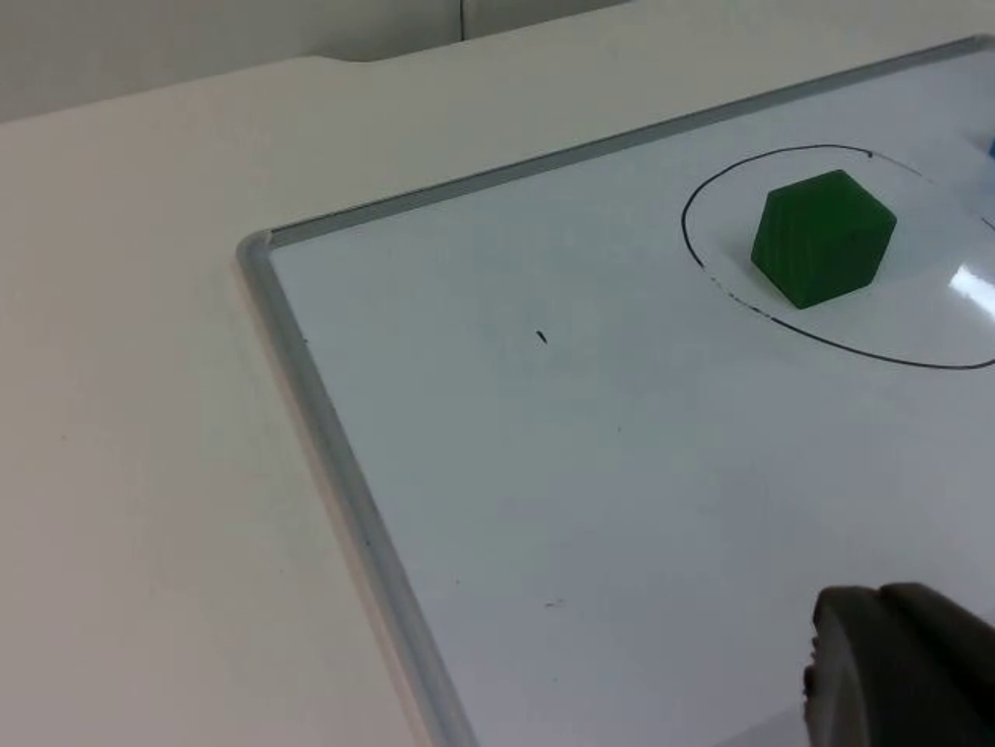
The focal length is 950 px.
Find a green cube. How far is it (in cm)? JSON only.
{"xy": [824, 234], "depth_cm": 50.2}
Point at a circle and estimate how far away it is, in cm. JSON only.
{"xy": [924, 315], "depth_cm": 53.6}
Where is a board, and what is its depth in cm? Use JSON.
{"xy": [610, 462], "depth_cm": 46.7}
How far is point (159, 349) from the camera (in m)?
0.521
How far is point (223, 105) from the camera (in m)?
0.684
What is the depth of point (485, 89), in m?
0.699
